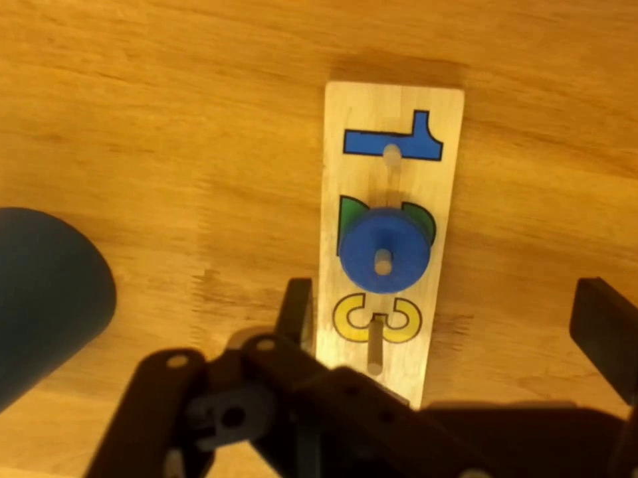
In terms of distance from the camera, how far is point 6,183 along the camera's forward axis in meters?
0.234

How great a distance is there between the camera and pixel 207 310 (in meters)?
0.248

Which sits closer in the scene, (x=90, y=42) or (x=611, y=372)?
(x=611, y=372)

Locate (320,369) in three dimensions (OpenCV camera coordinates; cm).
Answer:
(0.0, 2.7, 10.0)

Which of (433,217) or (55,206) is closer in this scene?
(433,217)

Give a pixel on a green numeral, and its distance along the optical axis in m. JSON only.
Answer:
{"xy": [421, 218], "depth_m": 0.209}

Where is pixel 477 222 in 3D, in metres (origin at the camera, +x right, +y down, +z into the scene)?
(0.071, -0.008, 0.214)

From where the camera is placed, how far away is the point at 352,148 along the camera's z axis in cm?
20.3

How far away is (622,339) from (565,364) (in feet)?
0.400

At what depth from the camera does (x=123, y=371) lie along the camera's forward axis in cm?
26.9

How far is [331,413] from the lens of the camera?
0.276 ft

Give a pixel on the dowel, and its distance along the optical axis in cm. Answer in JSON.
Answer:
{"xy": [384, 264], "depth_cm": 19.5}

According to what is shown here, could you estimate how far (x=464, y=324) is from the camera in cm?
23.4

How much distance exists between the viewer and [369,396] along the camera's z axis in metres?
0.088

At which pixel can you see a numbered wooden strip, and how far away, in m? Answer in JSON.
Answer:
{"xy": [395, 97], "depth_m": 0.193}

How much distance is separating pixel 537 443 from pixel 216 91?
177mm

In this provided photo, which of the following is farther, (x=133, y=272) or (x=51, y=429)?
(x=51, y=429)

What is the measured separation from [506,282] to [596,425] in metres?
0.141

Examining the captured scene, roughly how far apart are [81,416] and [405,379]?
0.183 m

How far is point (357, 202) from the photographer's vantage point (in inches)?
8.27
